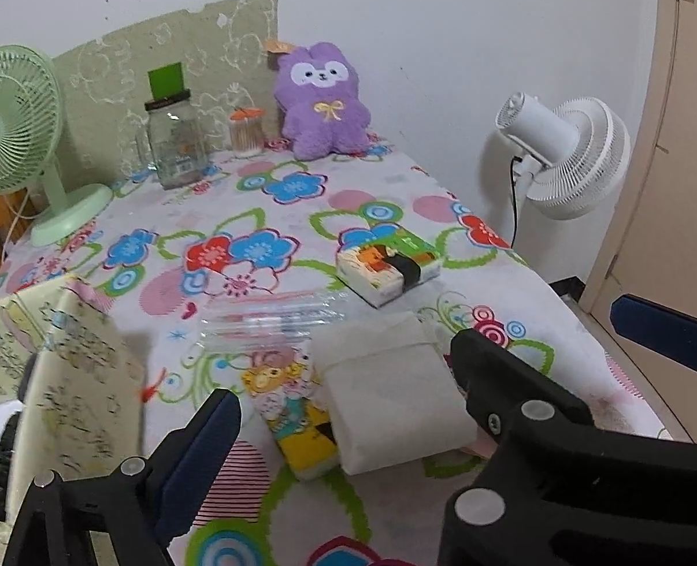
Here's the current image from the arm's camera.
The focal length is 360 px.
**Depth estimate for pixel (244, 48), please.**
503 mm

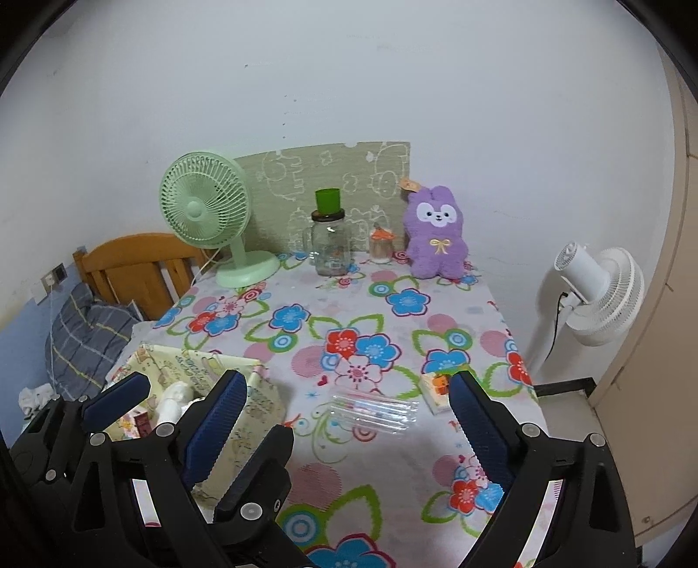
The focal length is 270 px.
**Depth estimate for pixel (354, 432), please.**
287 mm

